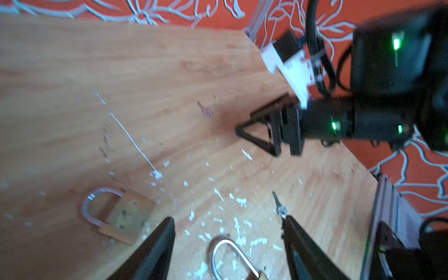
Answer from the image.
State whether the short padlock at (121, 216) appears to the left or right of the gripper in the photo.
Left
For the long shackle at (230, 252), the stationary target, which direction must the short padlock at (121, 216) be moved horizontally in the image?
Right
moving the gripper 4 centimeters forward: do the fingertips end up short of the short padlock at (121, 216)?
Yes
